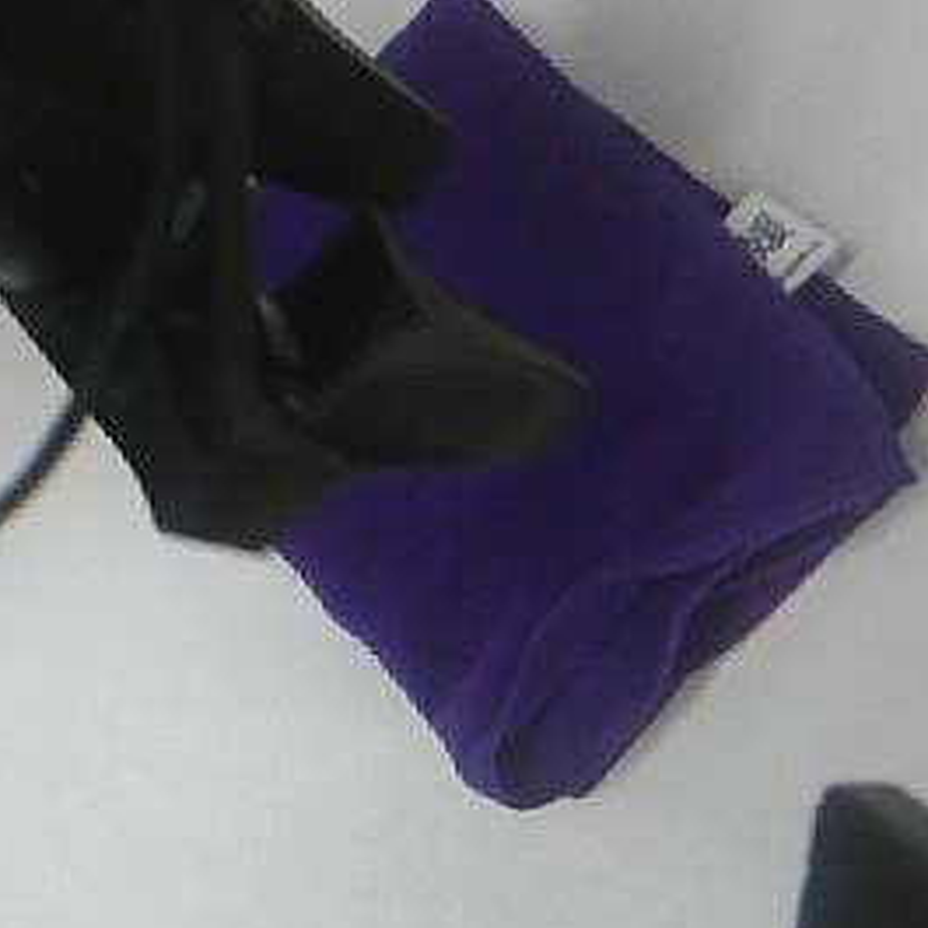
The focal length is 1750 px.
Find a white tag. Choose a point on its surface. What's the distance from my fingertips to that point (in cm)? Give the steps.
Where the fingertips would meet: at (269, 923), depth ≈ 12.0 cm
White tag: at (775, 232), depth ≈ 40.1 cm
Ahead = object depth − fingertip depth = 40.1 − 12.0 = 28.1 cm
Right of the fingertips ≈ 11.6 cm
Down from the fingertips ≈ -8.5 cm
Distance = √(ahead² + right² + down²) = √(28.1² + 11.6² + (-8.5)²) = 31.6 cm
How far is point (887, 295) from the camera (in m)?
0.395
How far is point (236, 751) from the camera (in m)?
0.432
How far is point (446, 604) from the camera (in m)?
0.408
